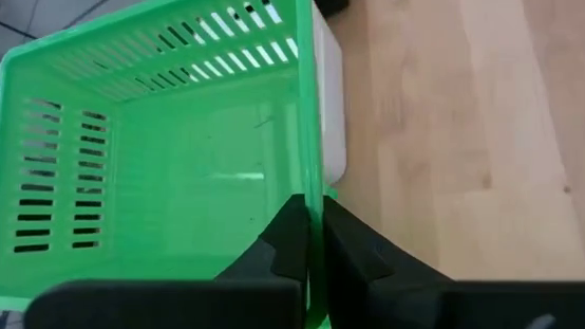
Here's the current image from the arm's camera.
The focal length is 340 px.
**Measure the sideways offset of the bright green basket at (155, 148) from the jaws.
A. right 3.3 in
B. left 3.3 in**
B

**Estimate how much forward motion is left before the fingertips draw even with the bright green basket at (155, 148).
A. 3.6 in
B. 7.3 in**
A

